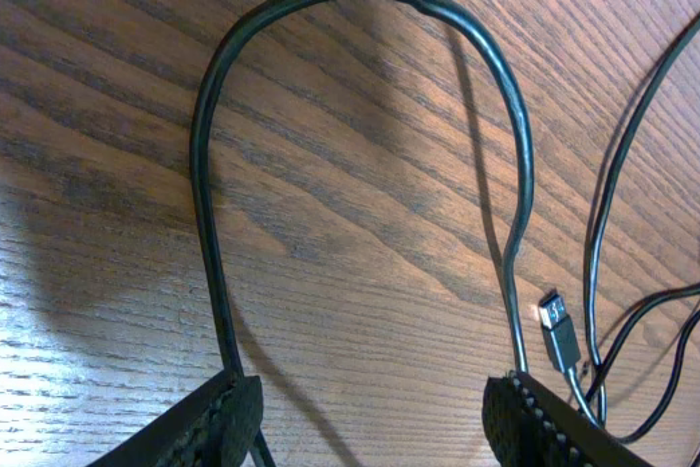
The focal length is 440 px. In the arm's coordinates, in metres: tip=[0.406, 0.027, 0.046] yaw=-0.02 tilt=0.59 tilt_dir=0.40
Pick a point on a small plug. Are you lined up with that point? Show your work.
Small plug: pixel (557, 324)
Going straight down, the gripper lands at: (281, 312)
Gap right in the image ≈ 0.139 m
Gap up in the image ≈ -0.032 m
Image right, in the arm's axes = (cos(yaw), sin(yaw)) = (cos(-0.02), sin(-0.02)) = (1.000, -0.020)
Image up, in the arm's axes = (-sin(yaw), cos(yaw)) = (0.020, 1.000)
Move = gap right * image right + gap up * image up = 0.139 * (1.000, -0.020) + (-0.032) * (0.020, 1.000) = (0.138, -0.035) m
Target = tip + move = (0.406, 0.027) + (0.138, -0.035) = (0.544, -0.008) m
Length of the move = sqrt(0.138^2 + (-0.035)^2) = 0.142 m
Lined up (within 0.02 m)? 0.142 >= 0.02, so no
